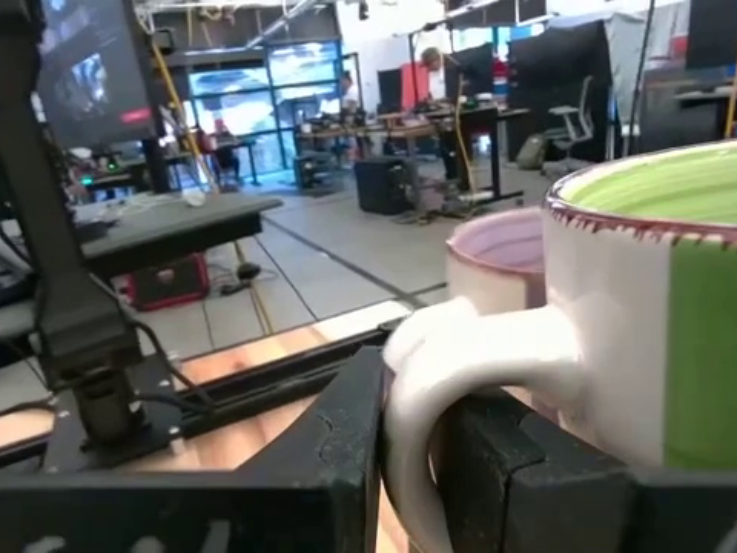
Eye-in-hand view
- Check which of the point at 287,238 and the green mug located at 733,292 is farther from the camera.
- The point at 287,238.
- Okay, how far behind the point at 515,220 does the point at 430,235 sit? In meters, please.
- About 4.028 m.
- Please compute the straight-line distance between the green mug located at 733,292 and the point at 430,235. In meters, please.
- About 4.204 m.
